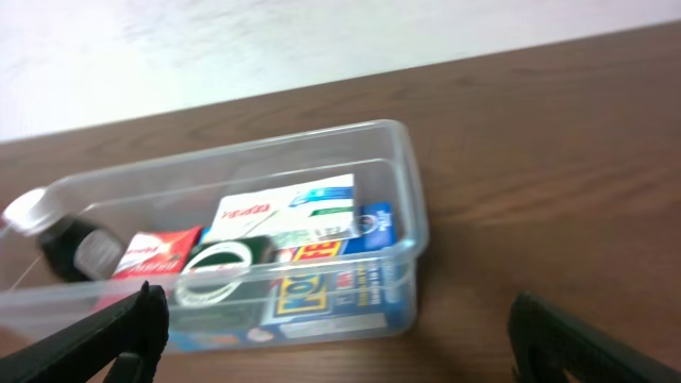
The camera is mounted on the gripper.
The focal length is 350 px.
Work out how far the white cap is from the camera's viewpoint. Give it in cm. Answer in a sentence.
Answer:
The estimated depth of the white cap from the camera is 25.8 centimetres.
The gripper needs to line up with the container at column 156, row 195; what side-to-side move does that take in cm? Answer in a sentence.
Answer:
Seen from the wrist camera, the container is offset from the fingertips by 16.9 centimetres left.
What distance is the container from the camera at in cm? Tell me briefly.
Answer:
Measured from the camera, the container is 31.9 centimetres away.
Along the line the hand is pointing, how far ahead of the fingertips does the bottle lie in cm? Answer in a sentence.
Answer:
The forward distance from the fingertips along the gripper's pointing direction to the bottle is 16.4 centimetres.
The bottle is on the left or the right of the end effector? Answer in a sentence.
Answer:
Relative to my fingers, the bottle is on my left.
Tell me the sideways offset of the white cap relative to the end effector. Give it in cm. Answer in a sentence.
Answer:
The left/right displacement of the white cap relative to the tool tip is 23.0 centimetres left.
